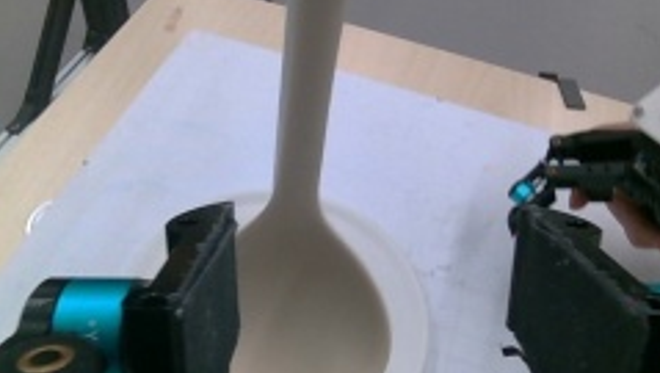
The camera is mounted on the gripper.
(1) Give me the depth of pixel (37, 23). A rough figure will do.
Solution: 1.56 m
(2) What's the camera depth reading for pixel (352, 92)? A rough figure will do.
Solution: 0.56 m
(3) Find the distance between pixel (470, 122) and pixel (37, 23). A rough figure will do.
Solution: 1.39 m
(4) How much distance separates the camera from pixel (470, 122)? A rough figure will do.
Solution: 0.55 m
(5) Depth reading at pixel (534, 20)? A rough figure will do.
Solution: 1.78 m
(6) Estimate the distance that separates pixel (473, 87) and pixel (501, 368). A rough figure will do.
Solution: 0.31 m
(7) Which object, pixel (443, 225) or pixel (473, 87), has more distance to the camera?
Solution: Pixel (473, 87)
